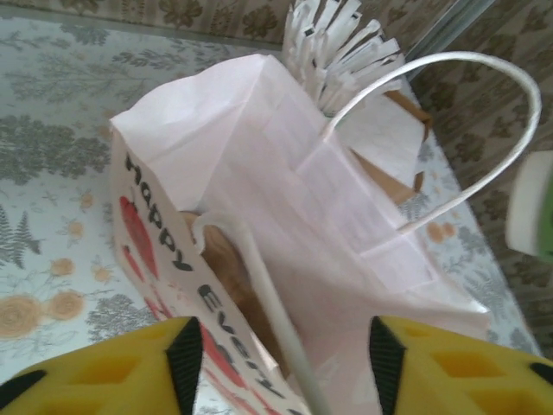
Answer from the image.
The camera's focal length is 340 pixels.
[request] Who's farther from the camera here, point (101, 22) or point (284, 258)?
[reply] Point (101, 22)
[request] How far away does point (47, 133) sit from the point where this was shot?
[reply] Approx. 39.2 centimeters
[request] If I'm looking through this camera, how far away is point (323, 311)?
[reply] Approx. 32.4 centimeters
[request] I want to know how far point (161, 221) is from the camera.
[reply] Approx. 16.0 centimeters
